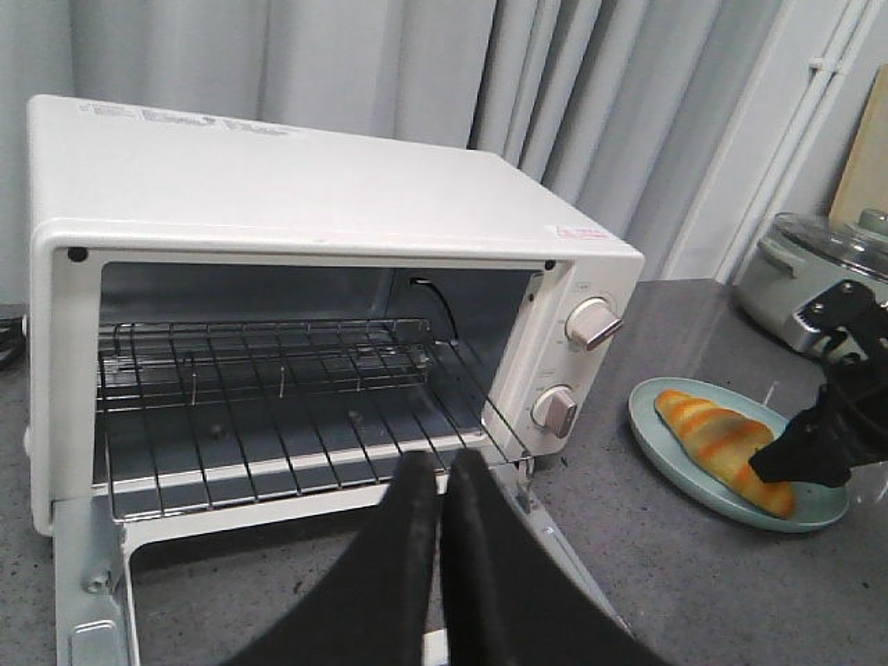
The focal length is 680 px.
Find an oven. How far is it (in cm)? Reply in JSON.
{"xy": [275, 308], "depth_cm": 57.6}
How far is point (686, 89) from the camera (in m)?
0.84
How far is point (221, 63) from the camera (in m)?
0.57
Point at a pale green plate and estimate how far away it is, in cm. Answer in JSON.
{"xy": [822, 505], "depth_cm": 58.4}
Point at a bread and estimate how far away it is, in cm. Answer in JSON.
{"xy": [716, 436], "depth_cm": 59.4}
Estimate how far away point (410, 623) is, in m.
0.06
